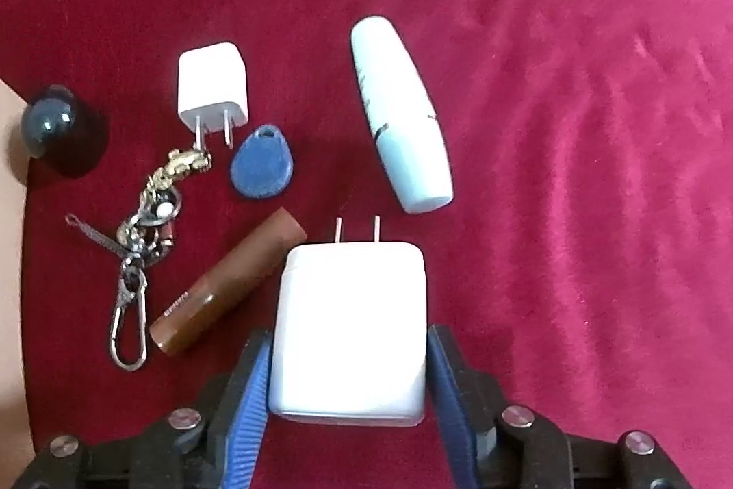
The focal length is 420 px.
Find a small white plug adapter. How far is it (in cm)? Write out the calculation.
Location: (350, 345)
Opposite edges: (345, 424), (352, 242)
Size in the image = √((352 - 345)² + (424 - 242)²) = 182 px
True size ≈ 4.8 cm
Distance = focal length · true size / size in the image = 420 · 4.8 / 182 = 11.1 cm
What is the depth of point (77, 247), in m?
0.170
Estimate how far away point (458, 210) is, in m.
0.168
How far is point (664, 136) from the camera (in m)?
0.174
